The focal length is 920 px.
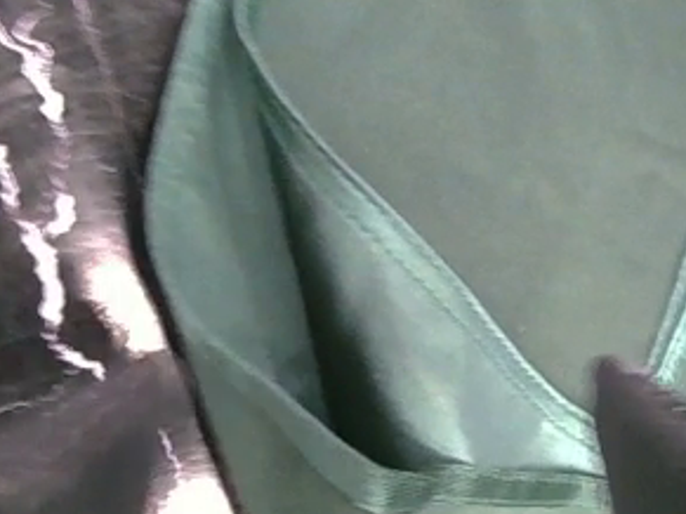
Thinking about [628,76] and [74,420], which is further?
[628,76]

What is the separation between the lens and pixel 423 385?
0.649 ft

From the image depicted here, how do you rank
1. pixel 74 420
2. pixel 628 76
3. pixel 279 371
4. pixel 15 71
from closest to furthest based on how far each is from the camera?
pixel 74 420 → pixel 15 71 → pixel 279 371 → pixel 628 76

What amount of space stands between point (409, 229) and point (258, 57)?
4.8 centimetres

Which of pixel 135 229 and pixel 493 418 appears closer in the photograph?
pixel 135 229

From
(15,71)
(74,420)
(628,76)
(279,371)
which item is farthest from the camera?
(628,76)

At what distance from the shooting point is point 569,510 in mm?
218

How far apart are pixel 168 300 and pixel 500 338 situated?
0.075 meters

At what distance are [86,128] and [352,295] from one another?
0.062 metres

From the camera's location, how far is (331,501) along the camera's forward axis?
193 mm

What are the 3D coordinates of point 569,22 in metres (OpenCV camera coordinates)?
(0.052, -0.054, 0.209)

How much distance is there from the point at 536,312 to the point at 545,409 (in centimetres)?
2.3

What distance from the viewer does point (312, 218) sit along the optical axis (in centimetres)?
18.9

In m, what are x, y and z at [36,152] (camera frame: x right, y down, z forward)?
(-0.055, -0.019, 0.170)

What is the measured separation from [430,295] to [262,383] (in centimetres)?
4.2

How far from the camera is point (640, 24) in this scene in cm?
21.6

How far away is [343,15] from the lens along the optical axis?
189 millimetres

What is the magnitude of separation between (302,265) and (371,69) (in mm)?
43

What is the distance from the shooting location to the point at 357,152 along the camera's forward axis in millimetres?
192

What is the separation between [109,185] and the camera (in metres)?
0.175

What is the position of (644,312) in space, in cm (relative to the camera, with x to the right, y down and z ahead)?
(7.5, 1.4, 22.3)

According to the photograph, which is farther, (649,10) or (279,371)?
(649,10)

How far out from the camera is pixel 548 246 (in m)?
0.211
